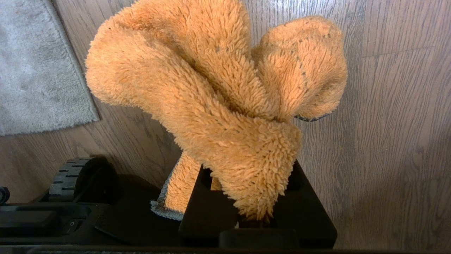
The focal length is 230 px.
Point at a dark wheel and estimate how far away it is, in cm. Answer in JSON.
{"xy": [79, 168], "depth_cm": 43.3}
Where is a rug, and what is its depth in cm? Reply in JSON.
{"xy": [46, 100], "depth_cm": 43.6}
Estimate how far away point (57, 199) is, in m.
0.406
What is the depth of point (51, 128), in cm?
46.0
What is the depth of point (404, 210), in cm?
55.1
